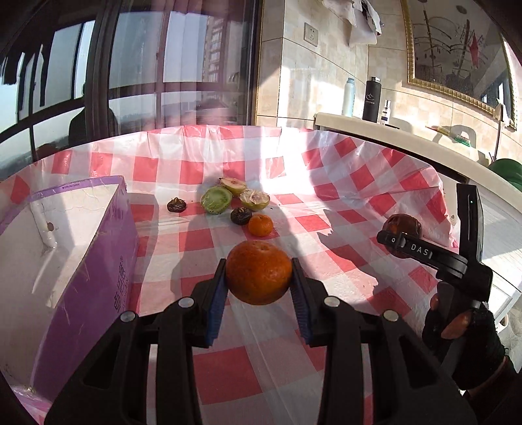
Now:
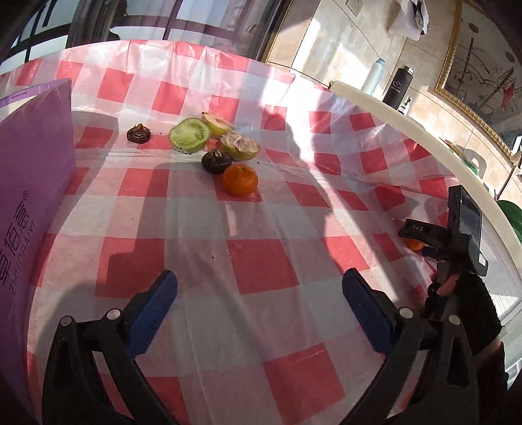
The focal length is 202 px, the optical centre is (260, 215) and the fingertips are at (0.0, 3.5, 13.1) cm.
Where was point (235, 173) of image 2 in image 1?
[256, 222]
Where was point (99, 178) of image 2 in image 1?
[160, 242]
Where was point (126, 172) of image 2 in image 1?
[179, 235]
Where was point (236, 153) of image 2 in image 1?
[253, 206]
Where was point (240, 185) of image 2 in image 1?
[261, 229]
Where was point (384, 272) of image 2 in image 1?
[382, 263]
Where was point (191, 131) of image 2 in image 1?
[217, 197]
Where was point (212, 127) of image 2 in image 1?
[231, 189]
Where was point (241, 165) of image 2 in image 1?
[259, 215]
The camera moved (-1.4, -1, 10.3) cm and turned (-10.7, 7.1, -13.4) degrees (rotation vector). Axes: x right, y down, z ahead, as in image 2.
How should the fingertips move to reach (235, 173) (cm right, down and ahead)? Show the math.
In image 1: (256, 222)
Lens distortion: small
With the camera's turn undone = (256, 222) rotated by (10.7, -7.1, 13.4) degrees = (234, 180)
Shift in y = 180 - 173 = 7 px, too small to triangulate
Depth ≈ 22.0 cm
Right of the camera = (x - centre x) * depth / focal length = (235 - 260) * 22.0 / 202 = -2.7 cm
Down from the camera = (y - centre y) * depth / focal length = (173 - 215) * 22.0 / 202 = -4.6 cm
Offset = (right, down, depth) - fingertips = (-2.7, -4.6, 22.0) - (0.0, 3.5, 13.1) = (-2.7, -8.1, 8.9) cm
Is that point where the fingertips would close? no
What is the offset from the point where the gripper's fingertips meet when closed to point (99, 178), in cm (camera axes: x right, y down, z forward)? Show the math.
In image 1: (160, 242)
Lens distortion: too large to triangulate
Depth ≈ 17.9 cm
Right of the camera ≈ -18.8 cm
Down from the camera ≈ -4.3 cm
Offset = (right, down, depth) - fingertips = (-18.8, -4.3, 17.9) - (0.0, 3.5, 13.1) = (-18.8, -7.8, 4.8) cm
Is that point where the fingertips would close? no
